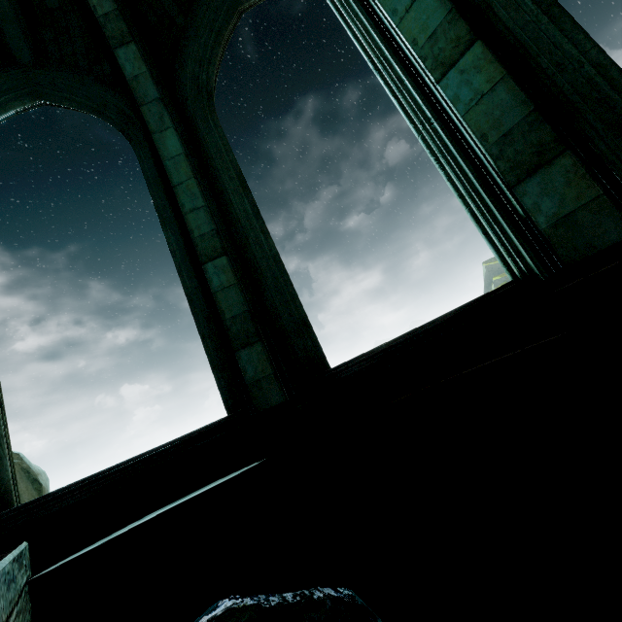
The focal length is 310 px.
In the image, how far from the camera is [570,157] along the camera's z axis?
222 centimetres

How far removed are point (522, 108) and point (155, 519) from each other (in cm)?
421

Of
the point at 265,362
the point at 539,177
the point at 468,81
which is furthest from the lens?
the point at 265,362

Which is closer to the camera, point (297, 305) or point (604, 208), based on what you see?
point (604, 208)

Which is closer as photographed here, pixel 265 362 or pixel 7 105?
pixel 265 362

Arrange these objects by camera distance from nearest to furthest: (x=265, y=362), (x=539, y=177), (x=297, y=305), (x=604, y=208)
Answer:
1. (x=604, y=208)
2. (x=539, y=177)
3. (x=265, y=362)
4. (x=297, y=305)

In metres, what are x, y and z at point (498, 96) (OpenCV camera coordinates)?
(1.49, -1.71, 2.48)

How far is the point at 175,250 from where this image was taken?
4.31m

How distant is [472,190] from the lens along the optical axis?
3.06 meters

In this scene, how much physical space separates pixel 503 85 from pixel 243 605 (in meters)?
4.71

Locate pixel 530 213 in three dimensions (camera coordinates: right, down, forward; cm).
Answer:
(172, -77, 244)

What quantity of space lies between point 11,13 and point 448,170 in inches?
255

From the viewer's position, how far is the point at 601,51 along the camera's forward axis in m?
2.23

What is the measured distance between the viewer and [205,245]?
3.96 m

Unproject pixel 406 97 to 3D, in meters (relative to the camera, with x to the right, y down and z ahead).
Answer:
(1.05, -2.35, 3.42)

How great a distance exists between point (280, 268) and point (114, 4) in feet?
14.4

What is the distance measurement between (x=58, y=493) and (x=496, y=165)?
4966 mm

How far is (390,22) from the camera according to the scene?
3.10m

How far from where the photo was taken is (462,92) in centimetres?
266

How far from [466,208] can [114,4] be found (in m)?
5.53

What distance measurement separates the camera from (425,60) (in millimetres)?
2840

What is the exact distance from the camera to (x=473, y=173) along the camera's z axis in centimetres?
299

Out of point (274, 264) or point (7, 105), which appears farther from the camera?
point (7, 105)
